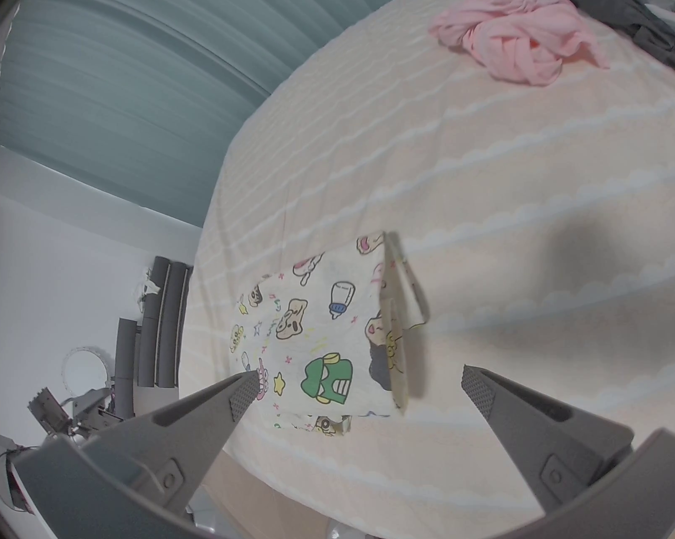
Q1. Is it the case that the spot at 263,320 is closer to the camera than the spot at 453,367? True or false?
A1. False

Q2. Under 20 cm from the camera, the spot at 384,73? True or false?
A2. False

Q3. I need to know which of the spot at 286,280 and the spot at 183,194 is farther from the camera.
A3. The spot at 183,194

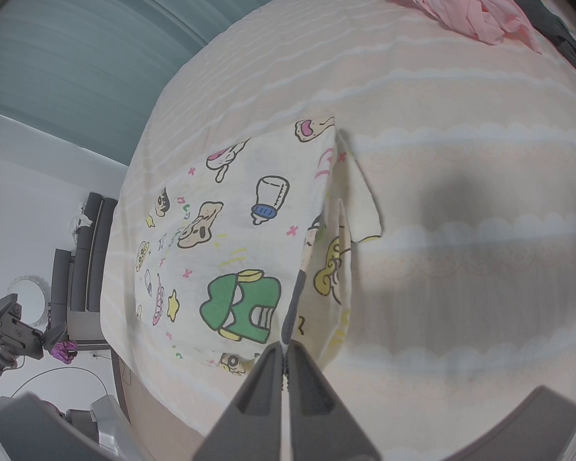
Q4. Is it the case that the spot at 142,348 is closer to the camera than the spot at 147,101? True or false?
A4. True

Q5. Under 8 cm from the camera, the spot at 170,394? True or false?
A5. False

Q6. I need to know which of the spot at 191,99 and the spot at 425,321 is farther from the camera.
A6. The spot at 191,99

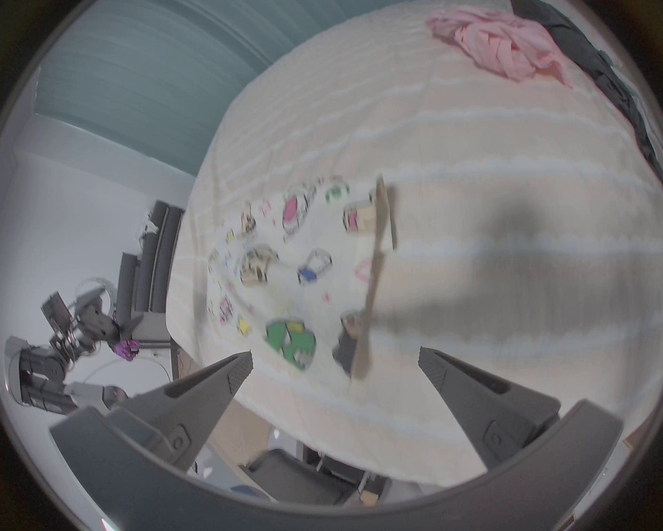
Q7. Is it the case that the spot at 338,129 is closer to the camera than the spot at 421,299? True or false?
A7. False

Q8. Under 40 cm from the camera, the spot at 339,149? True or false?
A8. True

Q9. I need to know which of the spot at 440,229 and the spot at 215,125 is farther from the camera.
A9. The spot at 215,125

